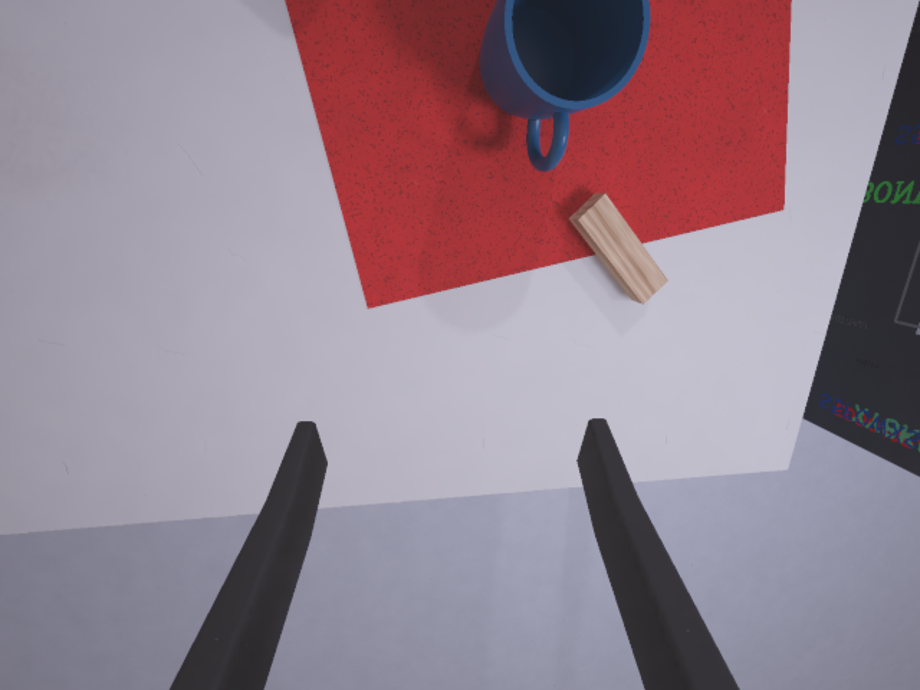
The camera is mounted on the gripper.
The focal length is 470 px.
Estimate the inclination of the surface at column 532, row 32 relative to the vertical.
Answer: 90 deg
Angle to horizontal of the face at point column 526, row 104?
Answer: 88 deg
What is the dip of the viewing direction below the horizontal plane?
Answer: 69 deg
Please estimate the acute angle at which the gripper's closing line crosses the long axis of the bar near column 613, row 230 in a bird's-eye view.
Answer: 47 deg
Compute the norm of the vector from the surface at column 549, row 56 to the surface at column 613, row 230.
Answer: 0.138 meters
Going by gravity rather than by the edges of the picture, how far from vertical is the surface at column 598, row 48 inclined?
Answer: 5 deg
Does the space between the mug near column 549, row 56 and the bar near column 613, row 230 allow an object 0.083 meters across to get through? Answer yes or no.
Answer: no
